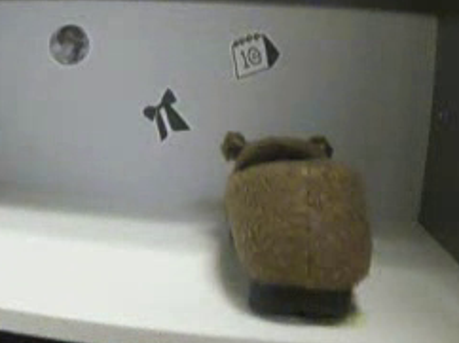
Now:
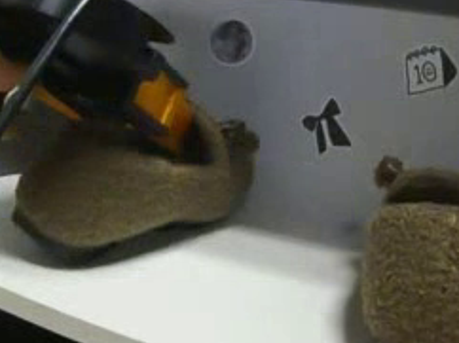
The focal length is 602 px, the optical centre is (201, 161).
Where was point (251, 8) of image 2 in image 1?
[86, 12]
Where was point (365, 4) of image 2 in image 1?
[191, 0]
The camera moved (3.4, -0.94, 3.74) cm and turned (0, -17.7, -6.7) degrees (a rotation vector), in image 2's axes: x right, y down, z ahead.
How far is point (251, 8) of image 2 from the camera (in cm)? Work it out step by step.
In image 1: (86, 12)
Lens distortion: too large to triangulate
Depth by eye ≈ 50.3 cm
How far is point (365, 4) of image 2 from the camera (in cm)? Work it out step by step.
In image 1: (191, 0)
Lens distortion: too large to triangulate
Depth by eye ≈ 46.1 cm
